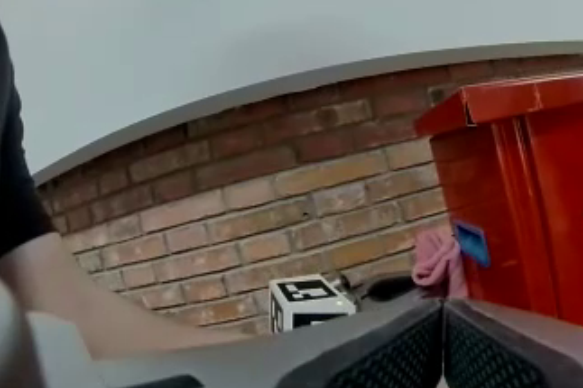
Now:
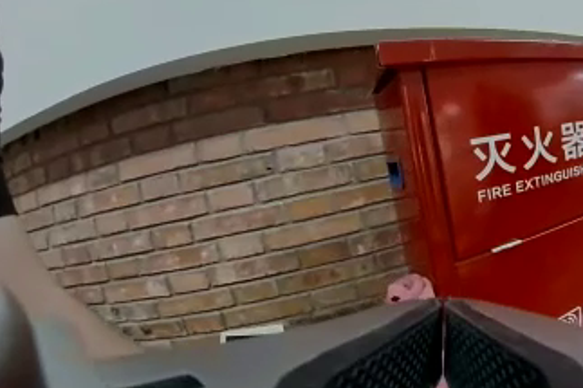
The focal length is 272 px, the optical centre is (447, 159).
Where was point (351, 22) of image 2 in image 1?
[387, 47]
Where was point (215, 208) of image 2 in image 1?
[249, 259]
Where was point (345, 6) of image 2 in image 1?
[379, 28]
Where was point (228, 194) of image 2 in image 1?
[262, 243]
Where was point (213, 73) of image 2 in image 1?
[235, 111]
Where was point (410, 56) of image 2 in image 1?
[508, 107]
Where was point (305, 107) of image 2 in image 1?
[341, 143]
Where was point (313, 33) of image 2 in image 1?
[345, 62]
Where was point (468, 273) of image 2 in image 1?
hidden
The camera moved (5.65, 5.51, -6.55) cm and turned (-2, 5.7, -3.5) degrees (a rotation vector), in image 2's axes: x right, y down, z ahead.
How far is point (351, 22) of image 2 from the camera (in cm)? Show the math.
In image 1: (387, 47)
Lens distortion: too large to triangulate
Depth by eye ≈ 48.4 cm
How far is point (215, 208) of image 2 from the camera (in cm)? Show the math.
In image 1: (249, 259)
Lens distortion: too large to triangulate
Depth by eye ≈ 50.7 cm
